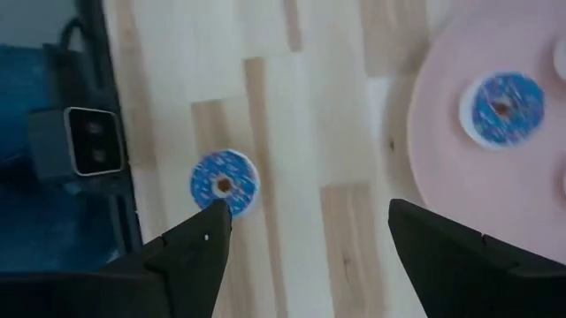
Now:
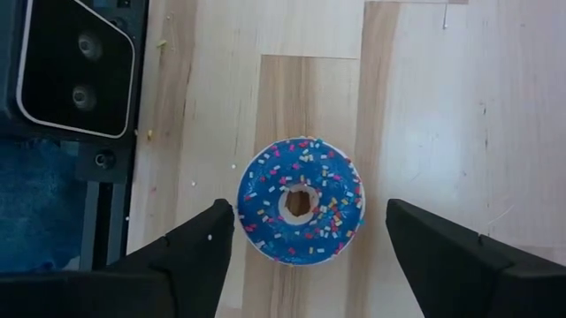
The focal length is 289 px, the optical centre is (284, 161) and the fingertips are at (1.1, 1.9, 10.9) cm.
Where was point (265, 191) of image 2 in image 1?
[203, 183]
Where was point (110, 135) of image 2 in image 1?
[116, 169]
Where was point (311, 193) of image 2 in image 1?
[232, 178]
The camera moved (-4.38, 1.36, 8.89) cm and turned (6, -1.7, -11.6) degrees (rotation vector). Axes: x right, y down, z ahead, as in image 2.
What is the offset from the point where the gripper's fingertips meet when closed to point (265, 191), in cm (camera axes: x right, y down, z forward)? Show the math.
Match in image 1: (203, 183)
Lens distortion: small
Without the rotation = (203, 183) rotated by (-6, 1.7, 11.6) degrees = (206, 197)
Disparity in x = 206 - 265 = -59 px
Pixels from centre = 206 - 284 = -78 px
Depth = (focal length * move right - pixels from centre * move ahead) / disparity = (289 * (-4.38) - (-78) * 8.89) / (-59) = (-1265.82 - (-693.42)) / (-59) = -572.4 / (-59) = 9.7 cm
Right of the camera = (x - centre x) * depth / focal length = (265 - 284) * 9.7 / 289 = -0.6 cm
Down from the camera = (y - centre y) * depth / focal length = (191 - 161) * 9.7 / 289 = 1.0 cm
From the fingertips = (right, down, depth) - fingertips = (-0.6, 1.0, 9.7) - (1.1, 1.9, 10.9) = (-1.7, -0.9, -1.2) cm
If I closed now, would that point be between the fingertips? maybe
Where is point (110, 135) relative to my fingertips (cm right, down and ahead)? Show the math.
Match in image 1: (116, 169)
Lens distortion: small
Without the rotation = (116, 169) rotated by (-6, 1.7, 11.6) degrees = (126, 166)
Disparity in y = 166 - 135 = 31 px
Pixels from centre = 166 - 161 = 5 px
Depth = (focal length * move down - pixels from centre * move ahead) / disparity = (289 * 1.36 - 5 * 8.89) / 31 = (393.04 - 44.45) / 31 = 348.59 / 31 = 11.2 cm
Right of the camera = (x - centre x) * depth / focal length = (110 - 284) * 11.2 / 289 = -6.7 cm
Down from the camera = (y - centre y) * depth / focal length = (135 - 161) * 11.2 / 289 = -1.0 cm
From the fingertips = (right, down, depth) - fingertips = (-6.7, -1.0, 11.2) - (1.1, 1.9, 10.9) = (-7.8, -2.9, 0.3) cm
If I closed now, would that point be between the fingertips? no
